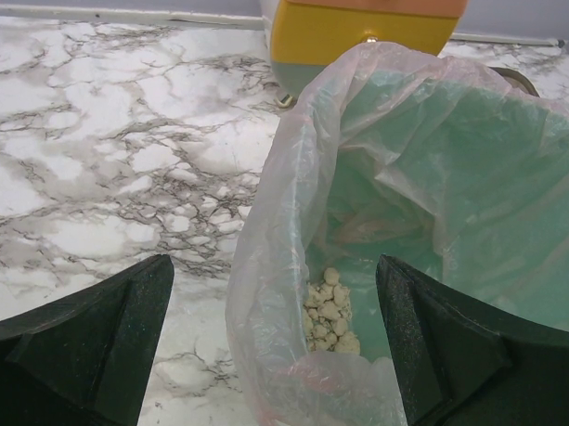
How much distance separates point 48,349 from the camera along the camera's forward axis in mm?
73

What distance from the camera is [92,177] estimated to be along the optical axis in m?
0.44

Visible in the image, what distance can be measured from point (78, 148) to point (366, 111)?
0.38 metres

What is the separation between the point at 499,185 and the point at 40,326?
1.032 feet

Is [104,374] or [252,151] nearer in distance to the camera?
[104,374]

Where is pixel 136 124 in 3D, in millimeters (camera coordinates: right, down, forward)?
(-194, -116, 481)

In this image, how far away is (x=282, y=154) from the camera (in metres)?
0.19

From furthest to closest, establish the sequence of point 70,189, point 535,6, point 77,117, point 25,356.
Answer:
1. point 535,6
2. point 77,117
3. point 70,189
4. point 25,356

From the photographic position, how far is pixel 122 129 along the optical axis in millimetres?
474

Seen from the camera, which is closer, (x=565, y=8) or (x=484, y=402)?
(x=484, y=402)

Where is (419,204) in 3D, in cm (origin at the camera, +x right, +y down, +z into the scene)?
(11.2, -0.7, 30.1)

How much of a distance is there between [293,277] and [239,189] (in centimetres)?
32.0

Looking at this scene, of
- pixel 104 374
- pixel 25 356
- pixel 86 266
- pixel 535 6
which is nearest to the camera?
pixel 25 356

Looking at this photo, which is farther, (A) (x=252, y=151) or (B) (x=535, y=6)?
(B) (x=535, y=6)

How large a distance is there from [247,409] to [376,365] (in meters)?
0.25

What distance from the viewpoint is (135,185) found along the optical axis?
1.453ft

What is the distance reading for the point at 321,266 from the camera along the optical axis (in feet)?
1.36

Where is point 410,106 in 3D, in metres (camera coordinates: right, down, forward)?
(0.083, -0.070, 0.238)

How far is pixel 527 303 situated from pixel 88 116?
1.706ft

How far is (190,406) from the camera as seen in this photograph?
351 mm

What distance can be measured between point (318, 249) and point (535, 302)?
0.19m

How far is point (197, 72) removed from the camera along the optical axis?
1.773 feet

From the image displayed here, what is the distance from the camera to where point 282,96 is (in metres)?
0.55
